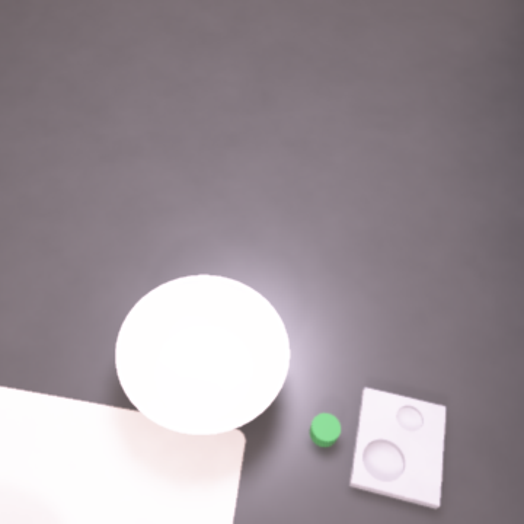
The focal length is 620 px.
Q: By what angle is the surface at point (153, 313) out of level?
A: 62 deg
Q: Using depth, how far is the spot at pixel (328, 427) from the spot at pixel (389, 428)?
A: 53 millimeters
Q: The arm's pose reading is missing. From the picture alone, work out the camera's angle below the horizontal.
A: 56 deg
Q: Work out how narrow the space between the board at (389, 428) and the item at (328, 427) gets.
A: 15 millimeters
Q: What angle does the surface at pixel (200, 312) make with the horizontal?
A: 58 deg
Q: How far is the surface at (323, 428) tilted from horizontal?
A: 1 deg
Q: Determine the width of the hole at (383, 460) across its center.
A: 35 millimeters
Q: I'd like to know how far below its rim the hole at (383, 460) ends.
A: 8 millimeters
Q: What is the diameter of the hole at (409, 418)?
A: 23 millimeters
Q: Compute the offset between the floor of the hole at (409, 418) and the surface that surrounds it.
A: 5 millimeters
